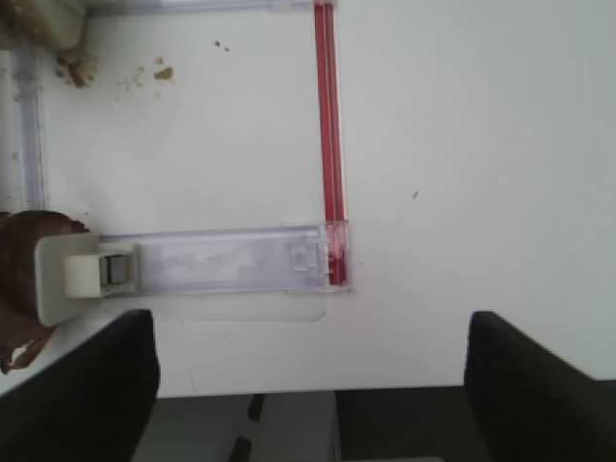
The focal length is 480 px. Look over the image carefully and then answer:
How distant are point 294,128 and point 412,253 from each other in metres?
0.09

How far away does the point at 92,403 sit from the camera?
9.0cm

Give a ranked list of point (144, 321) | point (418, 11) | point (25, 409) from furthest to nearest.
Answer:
point (418, 11), point (144, 321), point (25, 409)

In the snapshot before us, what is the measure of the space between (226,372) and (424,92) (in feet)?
0.62

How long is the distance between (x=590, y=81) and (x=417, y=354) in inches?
6.81

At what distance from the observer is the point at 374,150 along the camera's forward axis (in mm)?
260

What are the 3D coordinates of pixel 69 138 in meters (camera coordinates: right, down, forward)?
(-0.131, -0.051, 0.265)

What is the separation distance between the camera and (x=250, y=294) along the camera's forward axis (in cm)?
26.6

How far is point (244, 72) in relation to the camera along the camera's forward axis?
0.26 metres

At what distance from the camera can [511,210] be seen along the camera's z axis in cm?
25.9

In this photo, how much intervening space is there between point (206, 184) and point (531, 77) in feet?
0.60

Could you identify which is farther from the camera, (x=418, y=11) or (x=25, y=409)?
(x=418, y=11)

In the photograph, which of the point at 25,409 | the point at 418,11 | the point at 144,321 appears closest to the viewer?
the point at 25,409

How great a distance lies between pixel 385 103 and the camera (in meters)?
0.26

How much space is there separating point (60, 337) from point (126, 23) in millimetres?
176

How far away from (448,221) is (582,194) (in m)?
0.07

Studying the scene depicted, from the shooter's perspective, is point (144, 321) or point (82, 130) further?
point (82, 130)

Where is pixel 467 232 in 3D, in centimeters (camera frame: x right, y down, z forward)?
(8.7, 0.1, 26.1)

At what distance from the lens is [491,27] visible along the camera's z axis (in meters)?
0.25

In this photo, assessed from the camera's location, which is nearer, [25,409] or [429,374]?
[25,409]

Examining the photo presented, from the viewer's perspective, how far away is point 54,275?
0.702 ft

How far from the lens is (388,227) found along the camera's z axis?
262 mm

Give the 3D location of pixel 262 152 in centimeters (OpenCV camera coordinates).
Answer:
(-2.5, -4.3, 26.2)
